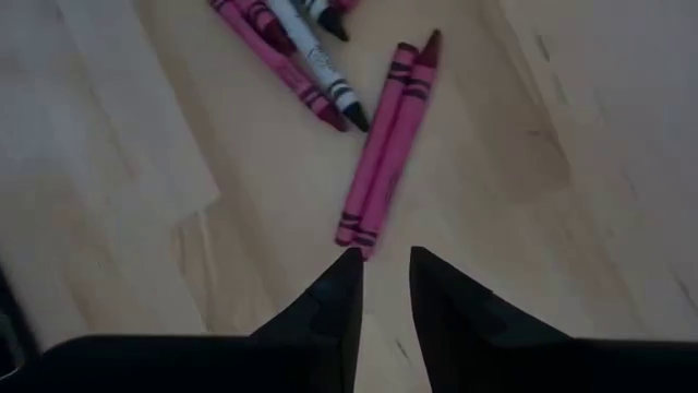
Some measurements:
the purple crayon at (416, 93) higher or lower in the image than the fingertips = higher
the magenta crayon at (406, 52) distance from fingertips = 76 millimeters
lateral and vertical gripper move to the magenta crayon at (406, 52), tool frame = 9 millimeters right and 60 millimeters up
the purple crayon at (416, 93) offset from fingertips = 13 millimeters right, 46 millimeters up and 41 millimeters forward
